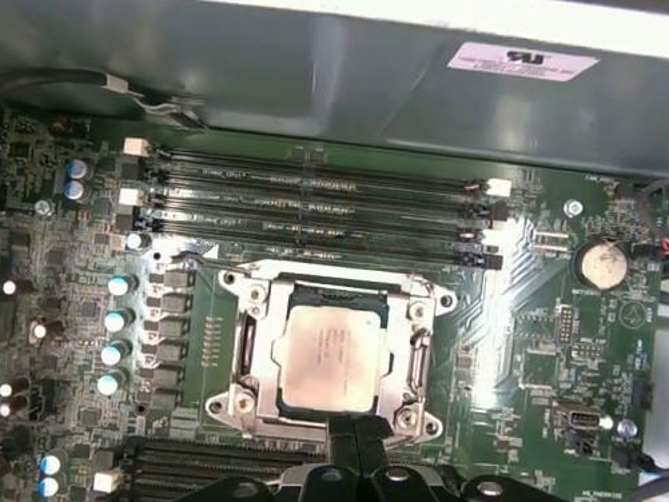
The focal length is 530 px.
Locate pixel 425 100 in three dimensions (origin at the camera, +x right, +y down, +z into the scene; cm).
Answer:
(2.7, -4.6, 16.0)

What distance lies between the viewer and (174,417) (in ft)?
0.746

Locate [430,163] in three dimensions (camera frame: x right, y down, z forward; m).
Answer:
(0.041, -0.038, 0.229)

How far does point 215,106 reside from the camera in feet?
0.647

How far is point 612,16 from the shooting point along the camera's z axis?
0.082 meters

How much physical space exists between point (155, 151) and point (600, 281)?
0.196 m

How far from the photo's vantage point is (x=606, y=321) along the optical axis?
23.8 centimetres

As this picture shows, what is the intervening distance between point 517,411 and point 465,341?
0.039m

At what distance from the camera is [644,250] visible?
9.15 inches

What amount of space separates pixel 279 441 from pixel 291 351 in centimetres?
4.1

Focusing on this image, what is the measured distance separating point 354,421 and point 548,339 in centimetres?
12.3

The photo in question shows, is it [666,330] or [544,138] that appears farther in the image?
[666,330]

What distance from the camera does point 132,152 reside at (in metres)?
0.205

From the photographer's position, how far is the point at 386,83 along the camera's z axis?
147 mm

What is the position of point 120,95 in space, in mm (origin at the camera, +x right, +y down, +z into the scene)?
(-78, -57, 190)

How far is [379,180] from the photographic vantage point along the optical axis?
22.8 cm

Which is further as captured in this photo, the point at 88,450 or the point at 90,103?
the point at 88,450

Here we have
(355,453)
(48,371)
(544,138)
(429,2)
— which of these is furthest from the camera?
(48,371)

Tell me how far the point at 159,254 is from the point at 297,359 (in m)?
0.074

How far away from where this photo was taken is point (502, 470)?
0.237 metres

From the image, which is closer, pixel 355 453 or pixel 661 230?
pixel 355 453

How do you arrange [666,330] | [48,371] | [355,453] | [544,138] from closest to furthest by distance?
[355,453], [544,138], [48,371], [666,330]

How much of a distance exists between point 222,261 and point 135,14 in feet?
0.399
